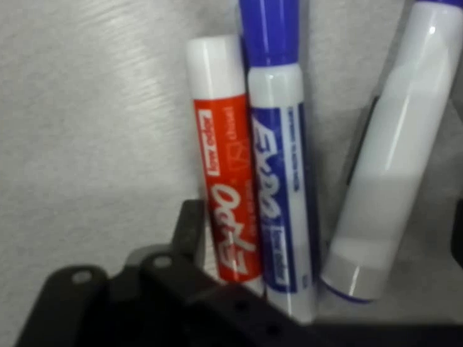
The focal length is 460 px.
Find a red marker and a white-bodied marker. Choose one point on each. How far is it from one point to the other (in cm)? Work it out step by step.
Red marker: at (225, 179), depth ≈ 14.7 cm
White-bodied marker: at (402, 118), depth ≈ 13.7 cm
Difference across the image ≈ 5.6 cm
Depth difference = 14.7 - 13.7 = 1.0 cm
Straight-line distance = sqrt(difference across the image^2 + depth difference^2) = sqrt(5.6^2 + 1.0^2) = 5.7 cm
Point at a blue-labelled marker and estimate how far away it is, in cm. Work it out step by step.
Pixel: (278, 179)
Opposite edges: (253, 146), (305, 142)
Size in the image = sqrt((305 - 253)^2 + (146 - 142)^2) = 52 px
True size ≈ 1.7 cm
Depth = focal length * true size / size in the image = 460 * 1.7 / 52 = 15.0 cm
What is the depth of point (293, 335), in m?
0.084
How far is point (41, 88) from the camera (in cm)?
16.7
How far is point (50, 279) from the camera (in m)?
0.108
